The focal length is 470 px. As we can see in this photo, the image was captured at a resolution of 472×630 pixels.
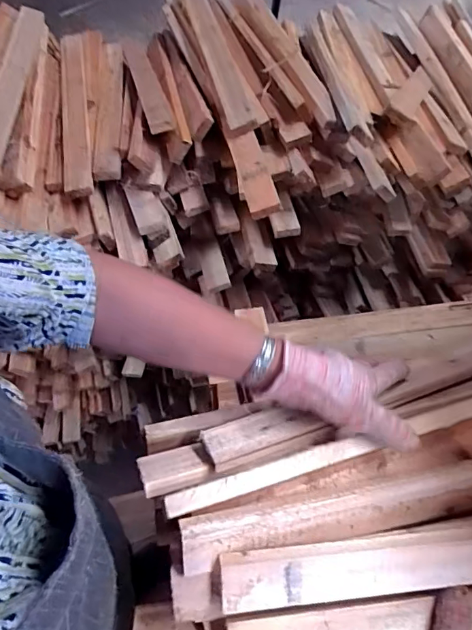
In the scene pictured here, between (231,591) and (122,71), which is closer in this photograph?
(231,591)

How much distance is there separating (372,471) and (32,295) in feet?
1.13

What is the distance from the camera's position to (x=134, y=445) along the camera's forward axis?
5.032ft

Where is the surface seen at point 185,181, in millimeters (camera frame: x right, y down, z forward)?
(-85, -223, 782)

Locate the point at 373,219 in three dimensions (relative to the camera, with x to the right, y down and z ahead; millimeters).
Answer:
(272, -189, 924)

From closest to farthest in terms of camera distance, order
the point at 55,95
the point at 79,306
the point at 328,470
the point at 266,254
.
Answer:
the point at 79,306, the point at 328,470, the point at 266,254, the point at 55,95

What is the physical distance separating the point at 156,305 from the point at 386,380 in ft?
0.78

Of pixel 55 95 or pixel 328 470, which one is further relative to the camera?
pixel 55 95

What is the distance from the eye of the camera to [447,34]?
97.6 cm

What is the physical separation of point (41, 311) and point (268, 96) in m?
0.57

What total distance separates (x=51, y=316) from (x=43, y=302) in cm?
1.8

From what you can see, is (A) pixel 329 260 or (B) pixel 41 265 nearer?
(B) pixel 41 265

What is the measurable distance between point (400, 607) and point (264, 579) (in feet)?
0.42

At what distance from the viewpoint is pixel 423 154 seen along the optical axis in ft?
2.59

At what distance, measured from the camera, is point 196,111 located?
0.75 meters

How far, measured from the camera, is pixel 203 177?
803mm

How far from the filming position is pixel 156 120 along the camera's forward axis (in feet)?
2.48

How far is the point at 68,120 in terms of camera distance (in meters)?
0.86

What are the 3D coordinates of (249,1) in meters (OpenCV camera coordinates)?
(0.027, -0.637, 0.949)

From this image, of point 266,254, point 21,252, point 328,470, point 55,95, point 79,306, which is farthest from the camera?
point 55,95

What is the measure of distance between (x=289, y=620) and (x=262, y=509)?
3.76 inches

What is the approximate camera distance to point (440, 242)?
35.52 inches

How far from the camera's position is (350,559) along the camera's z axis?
380 millimetres
